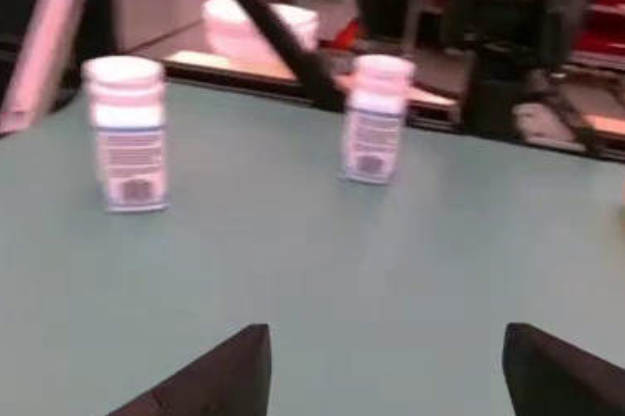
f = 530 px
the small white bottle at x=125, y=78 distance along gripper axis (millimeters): 209
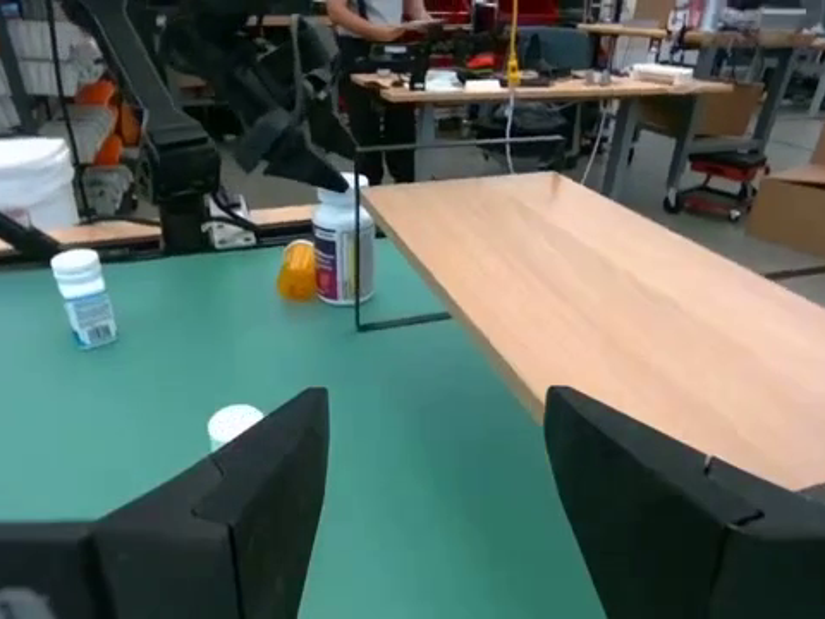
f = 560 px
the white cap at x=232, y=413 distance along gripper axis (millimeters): 206
